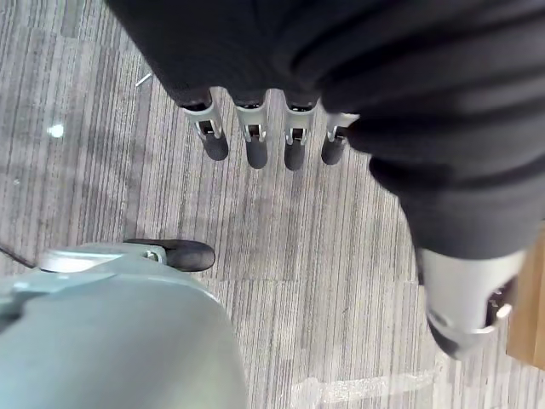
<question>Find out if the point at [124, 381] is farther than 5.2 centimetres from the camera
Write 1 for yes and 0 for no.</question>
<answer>1</answer>
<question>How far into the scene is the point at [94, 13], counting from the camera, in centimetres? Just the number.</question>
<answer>48.6</answer>
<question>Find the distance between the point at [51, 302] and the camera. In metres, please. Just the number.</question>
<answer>0.126</answer>
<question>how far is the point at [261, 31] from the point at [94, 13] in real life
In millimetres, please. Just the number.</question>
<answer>632</answer>
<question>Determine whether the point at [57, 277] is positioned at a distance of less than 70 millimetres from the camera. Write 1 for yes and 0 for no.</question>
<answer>0</answer>
